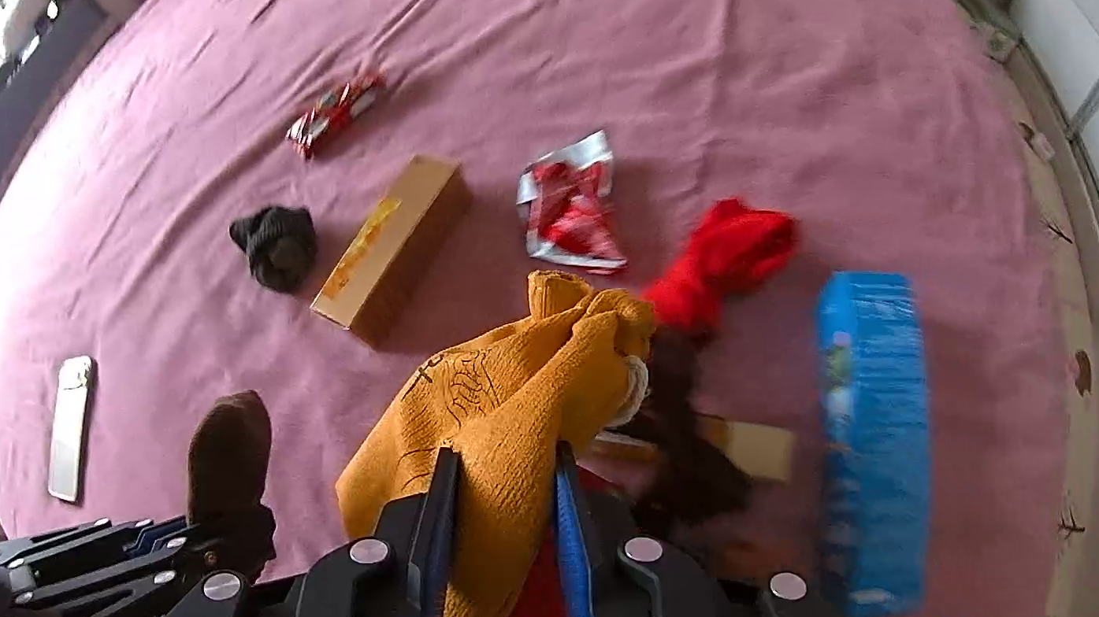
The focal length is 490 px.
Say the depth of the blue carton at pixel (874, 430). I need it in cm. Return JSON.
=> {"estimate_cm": 17.2}
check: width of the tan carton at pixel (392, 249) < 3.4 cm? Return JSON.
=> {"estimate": false}
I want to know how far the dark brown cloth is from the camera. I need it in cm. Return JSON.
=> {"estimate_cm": 19.7}
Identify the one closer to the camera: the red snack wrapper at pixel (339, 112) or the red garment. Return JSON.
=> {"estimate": "red garment"}
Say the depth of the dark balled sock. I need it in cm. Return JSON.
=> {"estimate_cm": 30.0}
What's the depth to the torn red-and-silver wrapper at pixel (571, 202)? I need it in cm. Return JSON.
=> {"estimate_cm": 27.4}
